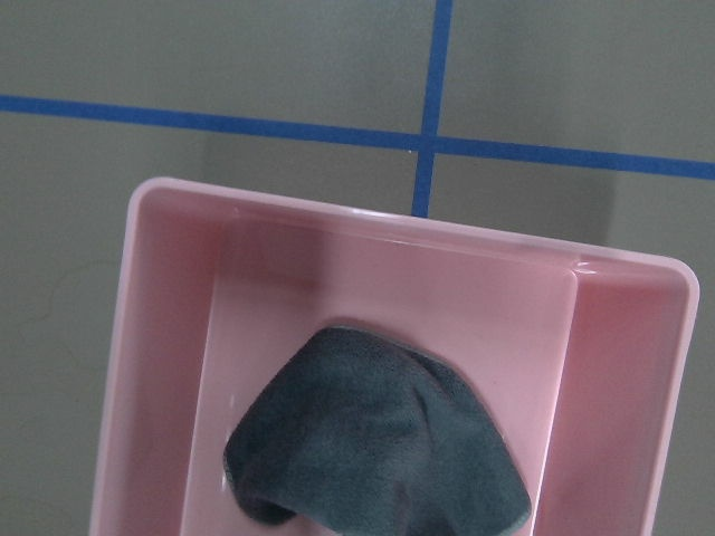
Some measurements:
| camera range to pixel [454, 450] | 0.324 m. |
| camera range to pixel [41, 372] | 0.342 m. |
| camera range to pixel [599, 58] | 0.312 m. |
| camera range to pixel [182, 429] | 0.319 m. |
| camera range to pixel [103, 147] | 0.329 m. |
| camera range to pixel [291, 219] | 0.321 m. |
